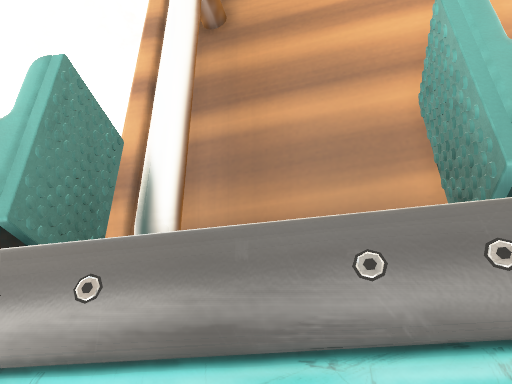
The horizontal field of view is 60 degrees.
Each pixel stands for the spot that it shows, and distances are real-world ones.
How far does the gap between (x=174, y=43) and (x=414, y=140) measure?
100 mm

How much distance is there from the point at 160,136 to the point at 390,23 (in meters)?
0.13

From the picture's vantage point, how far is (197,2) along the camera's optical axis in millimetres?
195

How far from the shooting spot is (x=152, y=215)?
131 mm

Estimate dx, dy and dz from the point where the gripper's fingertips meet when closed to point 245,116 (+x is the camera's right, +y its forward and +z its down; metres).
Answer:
(-0.004, 0.074, -0.002)

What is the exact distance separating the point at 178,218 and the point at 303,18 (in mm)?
142

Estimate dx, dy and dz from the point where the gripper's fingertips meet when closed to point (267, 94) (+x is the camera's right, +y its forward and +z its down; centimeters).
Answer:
(0.6, 7.7, -1.2)

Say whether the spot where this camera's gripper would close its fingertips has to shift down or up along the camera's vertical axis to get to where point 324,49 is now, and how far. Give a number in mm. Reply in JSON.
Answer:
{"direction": "up", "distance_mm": 35}

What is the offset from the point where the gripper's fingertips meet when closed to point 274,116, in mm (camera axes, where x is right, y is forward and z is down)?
(9, 69, -1)

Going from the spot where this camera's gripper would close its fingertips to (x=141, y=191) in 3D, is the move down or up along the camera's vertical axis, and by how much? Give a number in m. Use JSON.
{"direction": "down", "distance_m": 0.032}

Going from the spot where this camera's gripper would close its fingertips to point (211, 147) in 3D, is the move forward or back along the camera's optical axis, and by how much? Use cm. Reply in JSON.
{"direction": "forward", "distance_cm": 6.9}

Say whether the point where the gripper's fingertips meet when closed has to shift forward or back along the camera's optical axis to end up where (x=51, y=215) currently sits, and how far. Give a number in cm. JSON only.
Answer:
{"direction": "back", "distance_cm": 2.3}

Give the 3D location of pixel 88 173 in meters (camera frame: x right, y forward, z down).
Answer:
(-0.047, 0.124, -0.005)

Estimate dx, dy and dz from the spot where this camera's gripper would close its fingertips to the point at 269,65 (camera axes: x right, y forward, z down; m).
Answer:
(0.007, 0.088, -0.029)

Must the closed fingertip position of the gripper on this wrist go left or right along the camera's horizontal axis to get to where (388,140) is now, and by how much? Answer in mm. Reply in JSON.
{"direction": "right", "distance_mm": 53}

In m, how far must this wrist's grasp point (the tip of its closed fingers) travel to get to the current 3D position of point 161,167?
0.04

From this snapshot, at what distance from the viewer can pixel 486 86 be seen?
86 mm

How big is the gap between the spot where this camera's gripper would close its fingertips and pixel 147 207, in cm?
4.9

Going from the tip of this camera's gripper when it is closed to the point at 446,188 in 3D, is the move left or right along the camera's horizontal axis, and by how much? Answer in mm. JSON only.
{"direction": "right", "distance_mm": 50}

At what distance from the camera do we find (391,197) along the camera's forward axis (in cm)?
15.9
